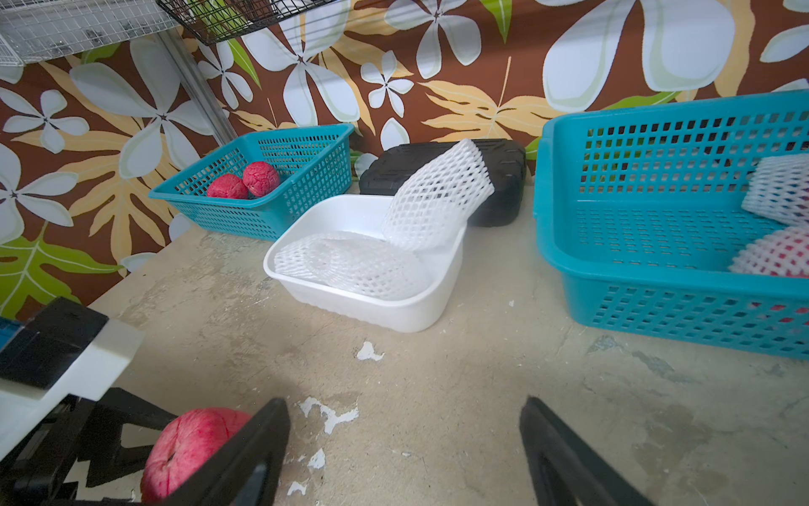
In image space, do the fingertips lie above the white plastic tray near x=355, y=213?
no
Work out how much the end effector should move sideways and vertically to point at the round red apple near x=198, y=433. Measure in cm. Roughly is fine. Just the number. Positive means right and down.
-14, 10
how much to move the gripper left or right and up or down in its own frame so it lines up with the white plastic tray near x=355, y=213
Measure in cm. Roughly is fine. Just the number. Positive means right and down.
-8, 6
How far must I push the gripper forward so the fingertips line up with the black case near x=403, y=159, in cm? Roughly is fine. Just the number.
42
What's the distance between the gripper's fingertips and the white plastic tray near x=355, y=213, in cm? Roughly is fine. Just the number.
36
